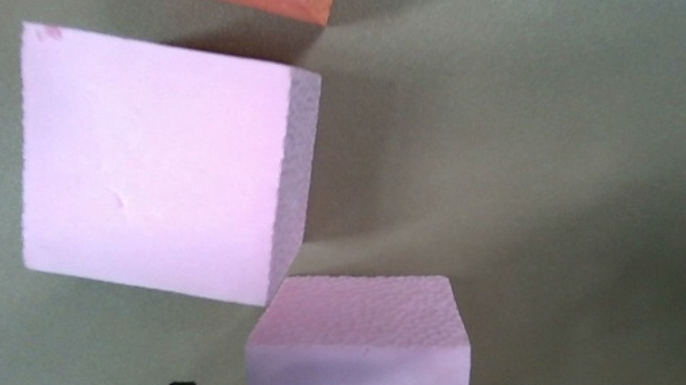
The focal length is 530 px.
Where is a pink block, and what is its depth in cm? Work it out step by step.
Pixel: (169, 156)
Endpoints: (138, 285), (177, 49)
Size in pixels = √((177 - 138)² + (285 - 49)²) = 239 px
Real size ≈ 5.8 cm
Depth = focal length × real size / size in pixels = 530 × 5.8 / 239 = 12.9 cm
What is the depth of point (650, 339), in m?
0.196
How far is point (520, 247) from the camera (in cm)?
18.9
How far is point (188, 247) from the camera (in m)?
0.129
